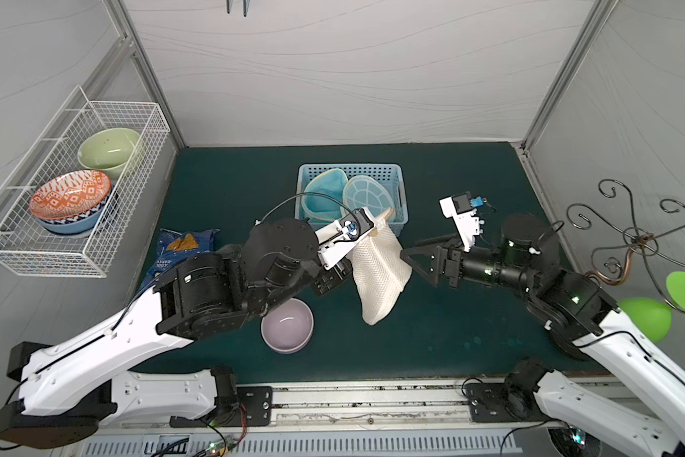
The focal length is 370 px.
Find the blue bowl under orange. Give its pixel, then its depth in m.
(88, 221), 0.586 m
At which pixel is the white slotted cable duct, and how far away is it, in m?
(364, 444), 0.714 m
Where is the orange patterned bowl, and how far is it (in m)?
(89, 188), 0.659 m
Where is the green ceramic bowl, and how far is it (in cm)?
(110, 150), 75.2 cm
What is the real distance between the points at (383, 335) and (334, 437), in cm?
21.6
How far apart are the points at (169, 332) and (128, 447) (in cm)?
54.8
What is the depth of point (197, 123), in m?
1.190
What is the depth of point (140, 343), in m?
0.372
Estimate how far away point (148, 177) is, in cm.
73.8
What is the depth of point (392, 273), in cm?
61.7
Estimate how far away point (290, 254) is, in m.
0.375
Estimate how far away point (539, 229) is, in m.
0.503
